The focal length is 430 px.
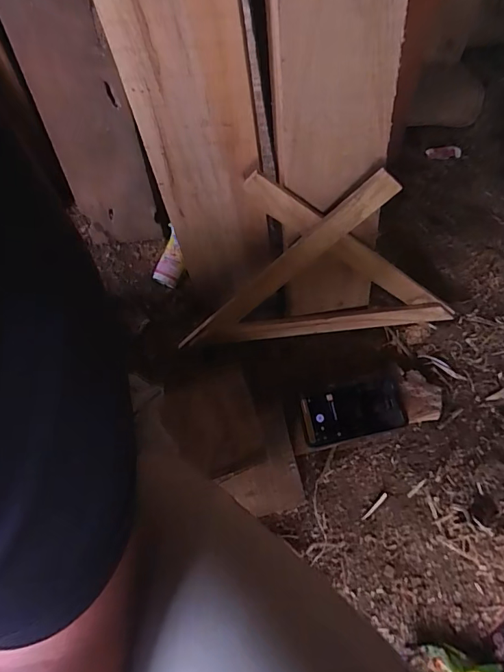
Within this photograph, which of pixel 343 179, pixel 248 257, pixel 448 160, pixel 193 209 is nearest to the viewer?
pixel 343 179

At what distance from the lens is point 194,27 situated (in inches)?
14.05

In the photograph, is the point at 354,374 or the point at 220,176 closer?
the point at 220,176

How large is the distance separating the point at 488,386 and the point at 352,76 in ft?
1.650

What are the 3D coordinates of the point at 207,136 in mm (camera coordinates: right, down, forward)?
(-45, -212, 436)

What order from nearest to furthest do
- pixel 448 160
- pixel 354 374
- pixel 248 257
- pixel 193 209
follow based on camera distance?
1. pixel 193 209
2. pixel 248 257
3. pixel 354 374
4. pixel 448 160

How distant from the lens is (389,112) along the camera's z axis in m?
0.410

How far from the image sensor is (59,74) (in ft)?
1.791

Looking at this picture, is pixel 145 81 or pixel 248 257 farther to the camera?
pixel 248 257

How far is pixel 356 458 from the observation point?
0.621 meters

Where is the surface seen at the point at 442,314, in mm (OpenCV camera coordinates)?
(297, -37, 646)

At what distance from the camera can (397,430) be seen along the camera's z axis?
63.3cm

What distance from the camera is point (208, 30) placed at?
35.6 centimetres

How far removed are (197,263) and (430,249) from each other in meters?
0.403

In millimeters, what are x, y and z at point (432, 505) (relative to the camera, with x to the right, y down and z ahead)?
(252, 229, 606)

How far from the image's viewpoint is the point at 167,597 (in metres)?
0.256

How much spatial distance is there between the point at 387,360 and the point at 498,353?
0.614 ft

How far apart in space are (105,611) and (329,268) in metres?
0.432

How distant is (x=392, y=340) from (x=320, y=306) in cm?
13.6

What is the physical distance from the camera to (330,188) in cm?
46.7

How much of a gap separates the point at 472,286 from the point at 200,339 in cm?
45.6

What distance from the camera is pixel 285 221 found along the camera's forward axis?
1.581ft
